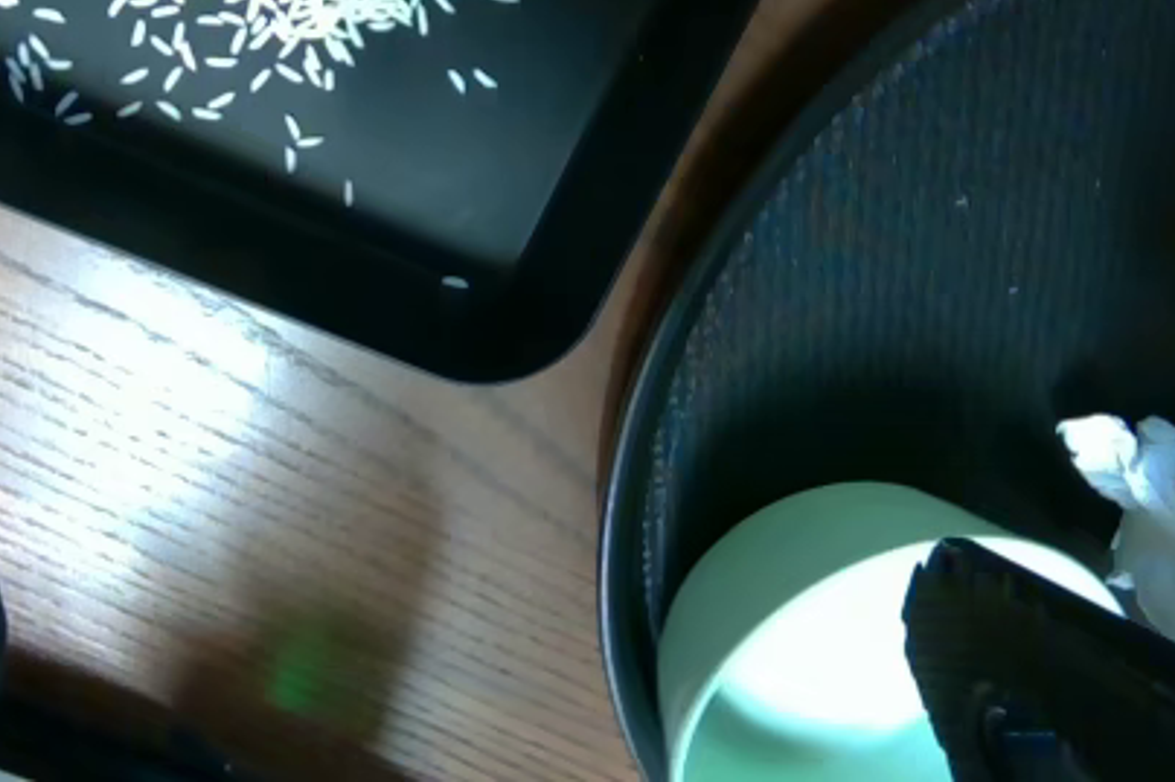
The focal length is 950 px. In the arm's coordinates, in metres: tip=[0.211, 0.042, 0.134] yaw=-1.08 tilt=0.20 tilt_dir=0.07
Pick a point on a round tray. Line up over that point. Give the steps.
Round tray: at (1048, 231)
Spot straight below the gripper: (406, 237)
Gap right in the image ~ 0.167 m
Gap up in the image ~ 0.000 m
Image right, in the arm's axes = (cos(yaw), sin(yaw)) = (cos(-1.08), sin(-1.08)) = (0.471, -0.882)
Image up, in the arm's axes = (-sin(yaw), cos(yaw)) = (0.882, 0.471)
Move = gap right * image right + gap up * image up = 0.167 * (0.471, -0.882) + 0.000 * (0.882, 0.471) = (0.079, -0.147) m
New position = tip + move = (0.211, 0.042) + (0.079, -0.147) = (0.290, -0.105) m
Length of the move = sqrt(0.079**2 + (-0.147)**2) = 0.167 m
Lined up to begin with (within 0.02 m)? 0.167 >= 0.02, so no
